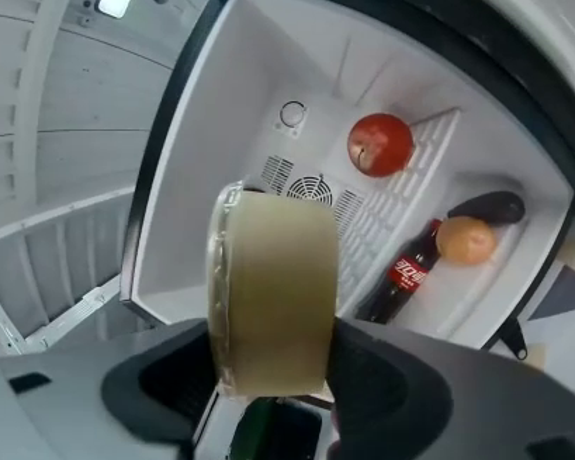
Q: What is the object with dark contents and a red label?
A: It is a bottle of cola.
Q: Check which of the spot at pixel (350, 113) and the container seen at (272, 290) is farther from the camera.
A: The spot at pixel (350, 113)
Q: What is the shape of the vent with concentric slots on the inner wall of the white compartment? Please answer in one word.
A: Round
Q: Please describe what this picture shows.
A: The picture shows a gripper holding a pale yellow block-like item in front of an open white compartment that contains a cola bottle, a red round item, a brownish-orange round item and a dark elongated item.
